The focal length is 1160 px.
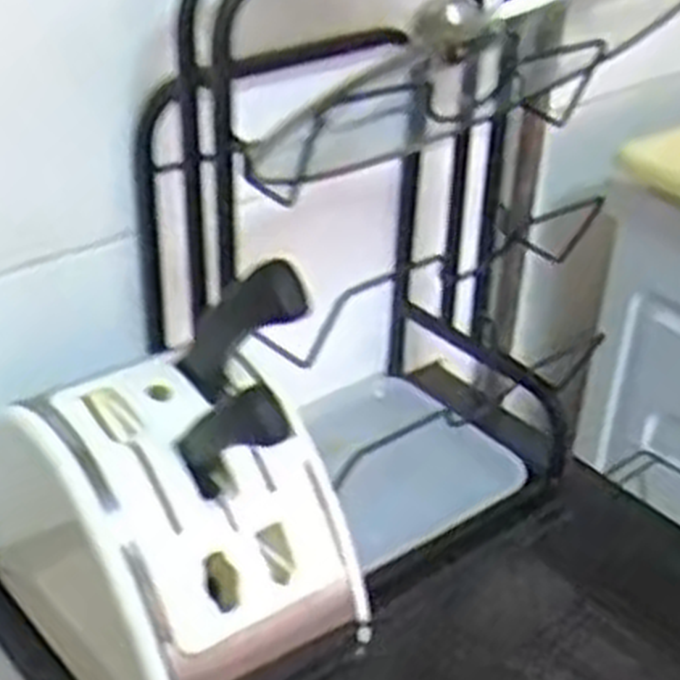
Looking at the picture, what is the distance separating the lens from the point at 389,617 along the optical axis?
2.355 ft

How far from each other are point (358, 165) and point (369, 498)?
24.6 centimetres

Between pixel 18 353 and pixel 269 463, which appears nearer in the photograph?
pixel 269 463

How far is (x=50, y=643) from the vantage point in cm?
73.6

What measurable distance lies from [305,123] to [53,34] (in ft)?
0.866

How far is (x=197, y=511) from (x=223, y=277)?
16.8cm

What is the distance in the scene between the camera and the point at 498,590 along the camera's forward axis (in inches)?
30.52

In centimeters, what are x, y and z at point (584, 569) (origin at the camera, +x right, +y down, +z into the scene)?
(17.2, 16.2, 80.9)

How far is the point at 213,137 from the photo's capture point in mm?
663

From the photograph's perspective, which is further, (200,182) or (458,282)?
(458,282)

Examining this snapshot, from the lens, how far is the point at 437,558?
0.814m

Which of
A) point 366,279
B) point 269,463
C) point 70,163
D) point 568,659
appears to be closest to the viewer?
point 269,463

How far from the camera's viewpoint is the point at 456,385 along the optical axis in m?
1.031

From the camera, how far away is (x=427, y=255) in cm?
89.5

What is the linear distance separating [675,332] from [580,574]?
0.243m

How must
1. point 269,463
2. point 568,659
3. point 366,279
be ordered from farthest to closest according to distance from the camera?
point 366,279 → point 568,659 → point 269,463

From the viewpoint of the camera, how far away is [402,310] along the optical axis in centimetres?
94.3

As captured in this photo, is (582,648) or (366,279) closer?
(582,648)

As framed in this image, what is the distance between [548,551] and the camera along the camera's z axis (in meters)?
0.832

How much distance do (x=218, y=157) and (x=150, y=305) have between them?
14.6 cm

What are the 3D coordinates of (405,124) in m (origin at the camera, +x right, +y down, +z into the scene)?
(0.046, -0.152, 0.827)

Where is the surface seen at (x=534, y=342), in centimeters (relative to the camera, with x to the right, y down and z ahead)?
(16.5, 0.2, 98.7)

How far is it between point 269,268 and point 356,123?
282 mm
